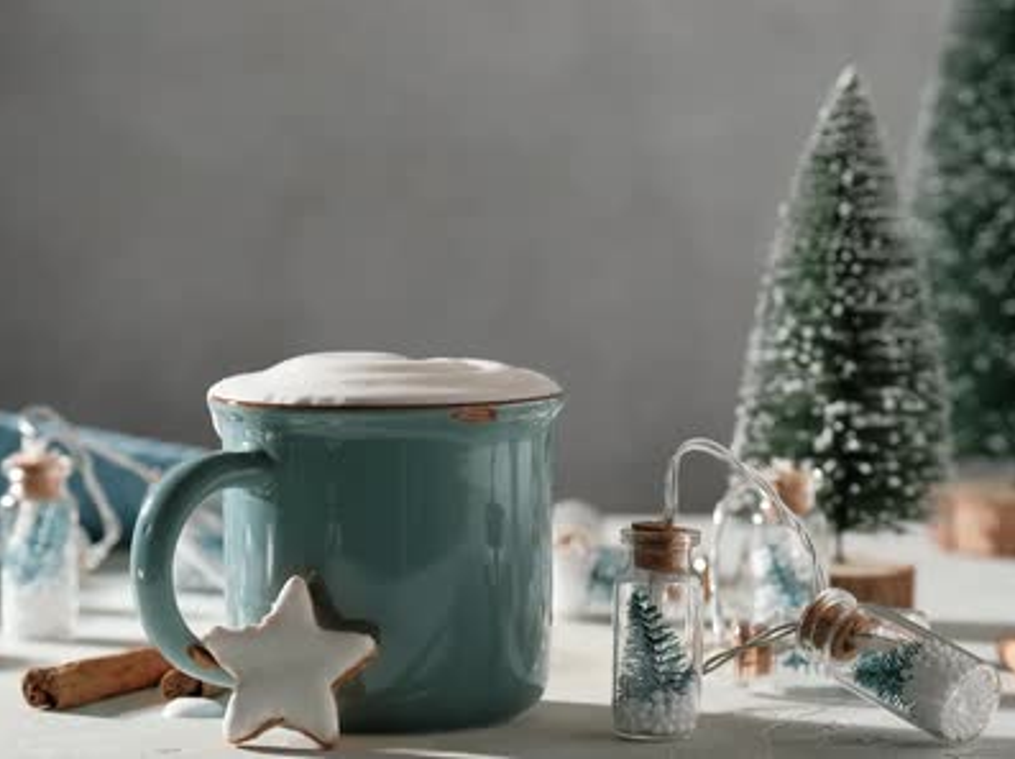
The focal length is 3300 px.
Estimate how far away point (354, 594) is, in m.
0.783
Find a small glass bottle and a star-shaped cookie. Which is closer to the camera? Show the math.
Small glass bottle: pixel (763, 568), depth ≈ 92.0 cm
Star-shaped cookie: pixel (287, 668), depth ≈ 77.6 cm
Comparison: 77.6 < 92.0
Closer: star-shaped cookie
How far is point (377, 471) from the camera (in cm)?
78.4
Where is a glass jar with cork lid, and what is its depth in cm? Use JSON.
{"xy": [658, 635], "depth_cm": 79.6}
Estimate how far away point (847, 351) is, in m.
0.974
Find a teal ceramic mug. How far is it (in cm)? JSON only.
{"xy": [379, 545], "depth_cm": 78.3}
